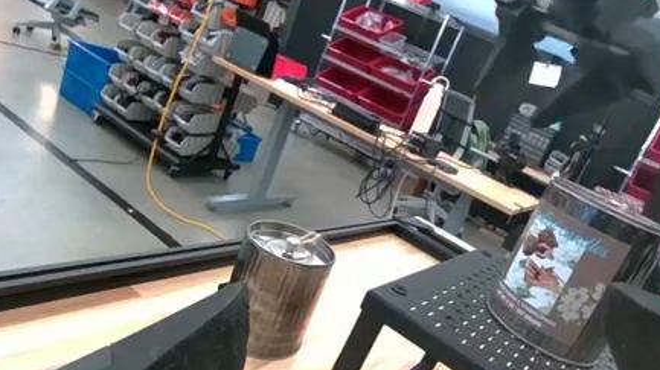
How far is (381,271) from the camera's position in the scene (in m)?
0.66

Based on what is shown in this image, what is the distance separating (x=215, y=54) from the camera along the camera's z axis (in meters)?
3.16

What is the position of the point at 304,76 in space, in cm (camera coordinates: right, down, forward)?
(-15.4, -69.9, 332.8)

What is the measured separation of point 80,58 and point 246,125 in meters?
1.32

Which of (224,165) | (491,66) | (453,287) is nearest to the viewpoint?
(453,287)

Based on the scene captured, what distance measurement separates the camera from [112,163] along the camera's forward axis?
324.7 centimetres

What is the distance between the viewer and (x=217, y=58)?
3.11m

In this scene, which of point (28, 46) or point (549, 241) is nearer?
point (549, 241)

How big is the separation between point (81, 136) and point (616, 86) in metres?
3.64

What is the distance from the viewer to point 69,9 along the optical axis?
5.27m

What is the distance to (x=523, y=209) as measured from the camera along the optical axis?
240.8 cm

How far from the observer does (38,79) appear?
4.33m

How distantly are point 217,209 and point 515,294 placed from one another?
3024 millimetres

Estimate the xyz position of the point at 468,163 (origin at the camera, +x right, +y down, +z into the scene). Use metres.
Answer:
(0.935, -0.142, 3.251)

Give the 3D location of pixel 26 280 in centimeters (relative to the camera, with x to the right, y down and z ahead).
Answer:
(-21.3, 6.9, 37.0)

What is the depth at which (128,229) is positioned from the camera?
8.383 feet

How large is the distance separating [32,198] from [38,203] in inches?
1.52

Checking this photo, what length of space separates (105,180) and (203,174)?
74.2 centimetres

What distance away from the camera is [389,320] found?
24.8cm

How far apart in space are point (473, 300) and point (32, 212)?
2.53 m

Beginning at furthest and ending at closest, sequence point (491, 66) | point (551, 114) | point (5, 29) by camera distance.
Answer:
point (5, 29), point (491, 66), point (551, 114)

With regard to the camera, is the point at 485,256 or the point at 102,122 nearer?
the point at 485,256

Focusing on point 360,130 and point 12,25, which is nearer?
point 360,130
